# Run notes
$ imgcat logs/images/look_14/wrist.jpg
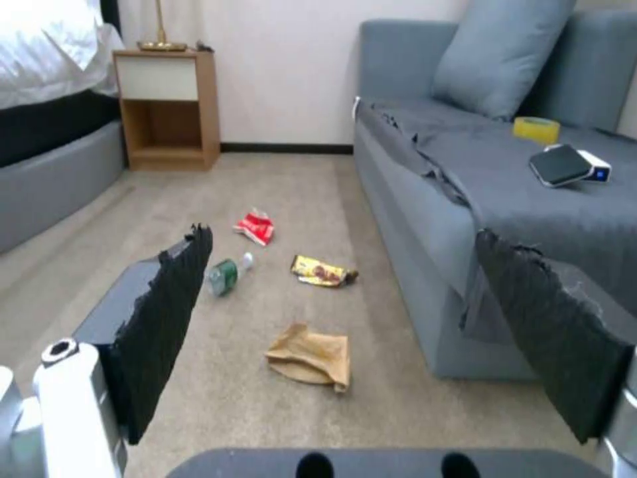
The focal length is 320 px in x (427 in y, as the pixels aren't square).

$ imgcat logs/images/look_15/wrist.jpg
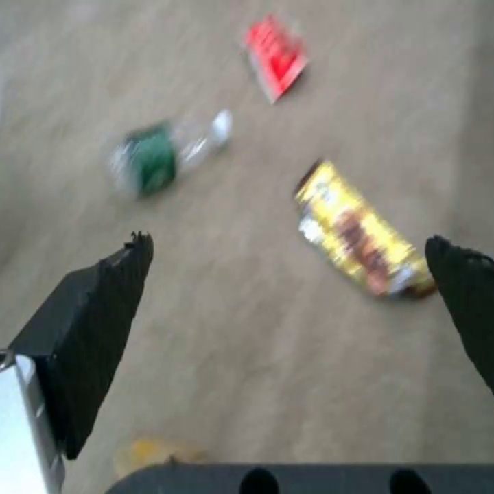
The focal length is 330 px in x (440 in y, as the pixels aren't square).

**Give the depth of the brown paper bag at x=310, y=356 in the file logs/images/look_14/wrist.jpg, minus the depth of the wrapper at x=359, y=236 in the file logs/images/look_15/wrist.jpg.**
24.9cm

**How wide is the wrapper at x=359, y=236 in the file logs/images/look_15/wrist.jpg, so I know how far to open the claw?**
8.4cm

